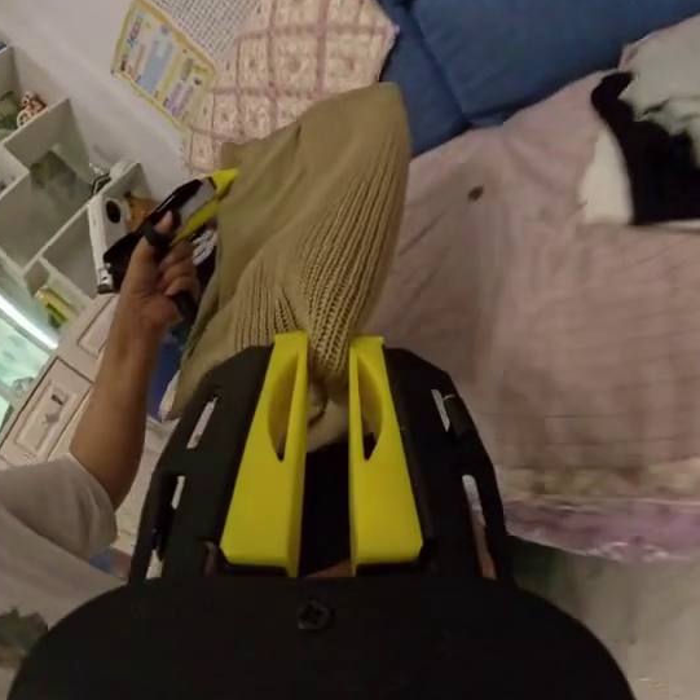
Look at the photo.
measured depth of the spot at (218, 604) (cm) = 4.7
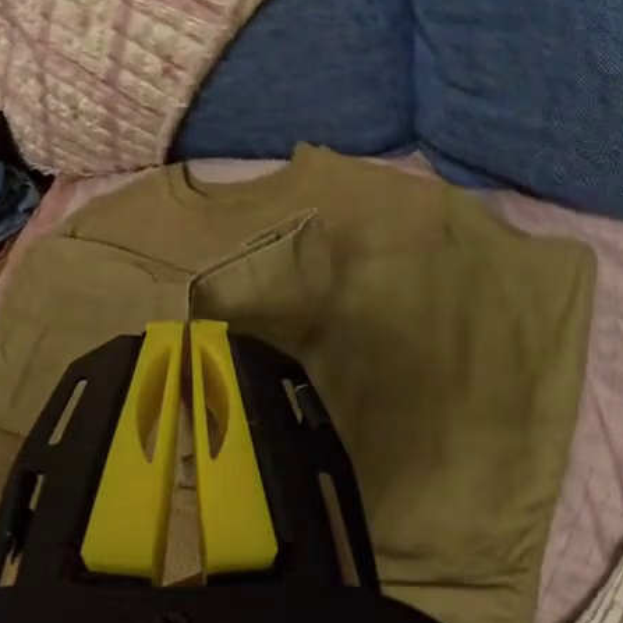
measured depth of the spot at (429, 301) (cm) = 49.4
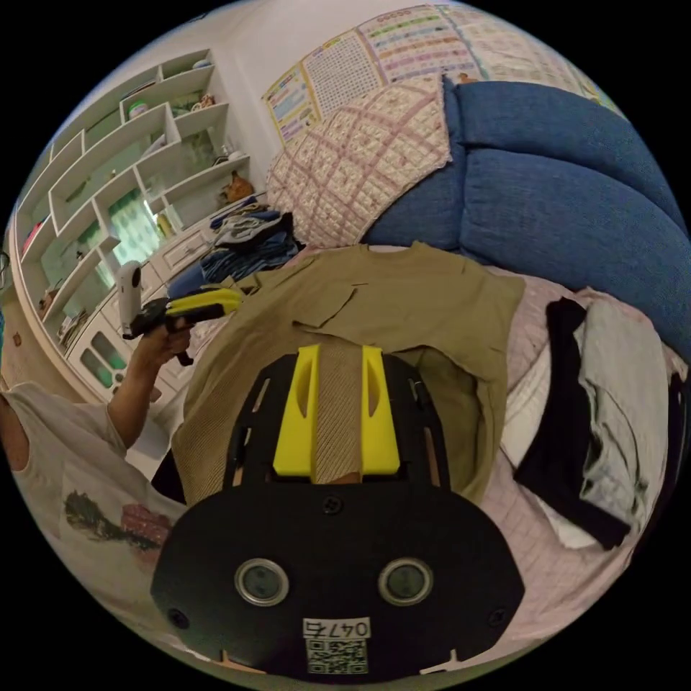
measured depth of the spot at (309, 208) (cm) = 110.1
